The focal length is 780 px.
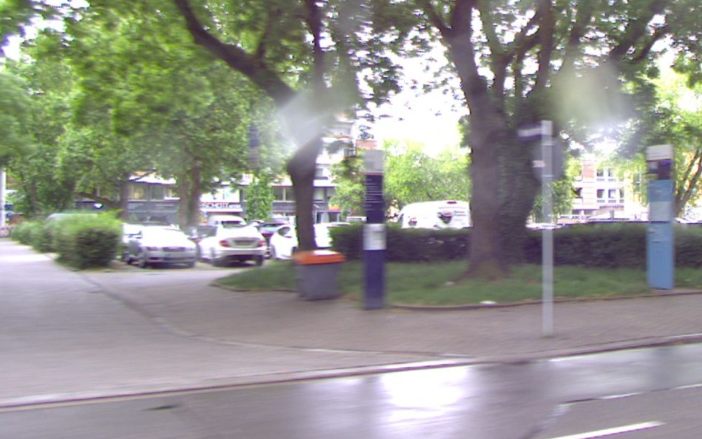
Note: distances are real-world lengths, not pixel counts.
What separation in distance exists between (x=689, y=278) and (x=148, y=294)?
10.9 metres

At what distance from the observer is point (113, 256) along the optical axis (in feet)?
97.9

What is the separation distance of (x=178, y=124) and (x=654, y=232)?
37216mm

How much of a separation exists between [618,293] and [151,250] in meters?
17.6

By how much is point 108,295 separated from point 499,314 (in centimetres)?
888

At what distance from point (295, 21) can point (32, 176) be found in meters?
74.6

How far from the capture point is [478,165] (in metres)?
14.9

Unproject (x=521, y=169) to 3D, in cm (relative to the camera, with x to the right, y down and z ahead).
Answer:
(404, -115, 1794)

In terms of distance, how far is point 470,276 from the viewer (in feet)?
45.9

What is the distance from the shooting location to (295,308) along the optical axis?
12679mm

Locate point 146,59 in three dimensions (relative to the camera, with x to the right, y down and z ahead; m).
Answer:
(-6.65, -5.10, 26.91)

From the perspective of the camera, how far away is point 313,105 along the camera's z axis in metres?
19.0

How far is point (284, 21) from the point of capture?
18.4 metres

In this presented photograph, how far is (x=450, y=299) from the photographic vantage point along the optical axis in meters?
12.5

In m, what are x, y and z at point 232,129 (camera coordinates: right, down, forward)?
(-6.26, -4.67, 43.22)

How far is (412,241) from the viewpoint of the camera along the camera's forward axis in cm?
2190

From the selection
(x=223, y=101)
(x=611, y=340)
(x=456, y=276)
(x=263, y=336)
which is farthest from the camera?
(x=223, y=101)

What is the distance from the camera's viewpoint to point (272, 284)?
54.2 feet

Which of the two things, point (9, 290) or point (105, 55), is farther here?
point (105, 55)

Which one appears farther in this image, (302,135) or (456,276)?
(302,135)

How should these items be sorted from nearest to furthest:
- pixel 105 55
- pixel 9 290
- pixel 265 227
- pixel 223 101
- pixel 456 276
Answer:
1. pixel 456 276
2. pixel 9 290
3. pixel 105 55
4. pixel 265 227
5. pixel 223 101

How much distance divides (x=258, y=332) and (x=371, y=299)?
2674 millimetres

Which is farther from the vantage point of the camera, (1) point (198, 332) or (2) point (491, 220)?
(2) point (491, 220)
